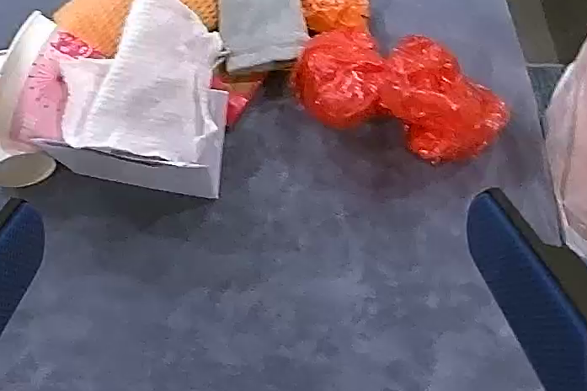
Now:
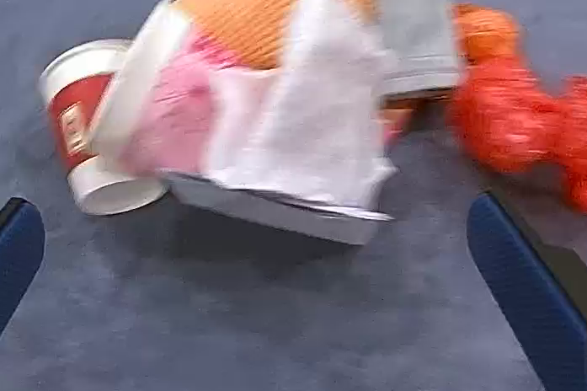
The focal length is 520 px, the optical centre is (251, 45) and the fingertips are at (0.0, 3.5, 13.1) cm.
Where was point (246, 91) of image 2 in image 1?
[91, 74]
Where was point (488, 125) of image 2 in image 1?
[316, 87]
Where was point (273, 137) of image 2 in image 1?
[107, 107]
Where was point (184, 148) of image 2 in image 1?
[50, 122]
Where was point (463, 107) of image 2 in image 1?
[298, 74]
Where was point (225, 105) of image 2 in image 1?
[74, 86]
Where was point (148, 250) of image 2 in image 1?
[48, 212]
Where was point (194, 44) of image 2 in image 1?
[59, 42]
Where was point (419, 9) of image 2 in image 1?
out of view
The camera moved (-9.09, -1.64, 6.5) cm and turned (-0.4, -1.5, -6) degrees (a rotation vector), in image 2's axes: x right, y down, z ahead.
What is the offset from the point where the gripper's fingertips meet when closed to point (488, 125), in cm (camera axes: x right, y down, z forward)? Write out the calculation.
In image 1: (316, 87)
Lens distortion: too large to triangulate
Depth by eye ~ 28.6 cm
Right of the camera ~ 14.2 cm
Down from the camera ~ 4.8 cm
From the fingertips = (right, down, depth) - fingertips = (14.2, 4.8, 28.6) - (0.0, 3.5, 13.1) = (14.2, 1.3, 15.5) cm
Between the fingers? no
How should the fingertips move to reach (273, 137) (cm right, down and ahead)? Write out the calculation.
In image 1: (107, 107)
Lens distortion: small
With the camera's turn undone = (107, 107) rotated by (0.4, 1.5, 6) degrees = (116, 88)
Parallax in x = 116 - 273 = -157 px
Pixels from centre = 116 - 251 = -135 px
Depth = (focal length * move right - pixels from centre * move ahead) / parallax = (520 * (-9.09) - (-135) * 6.5) / (-157) = (-4726.8 - (-877.5)) / (-157) = -3849.3 / (-157) = 24.5 cm
Right of the camera = (x - centre x) * depth / focal length = (273 - 251) * 24.5 / 520 = 1.0 cm
Down from the camera = (y - centre y) * depth / focal length = (137 - 45) * 24.5 / 520 = 4.3 cm
From the fingertips = (right, down, depth) - fingertips = (1.0, 4.3, 24.5) - (0.0, 3.5, 13.1) = (1.0, 0.8, 11.4) cm
Between the fingers? no
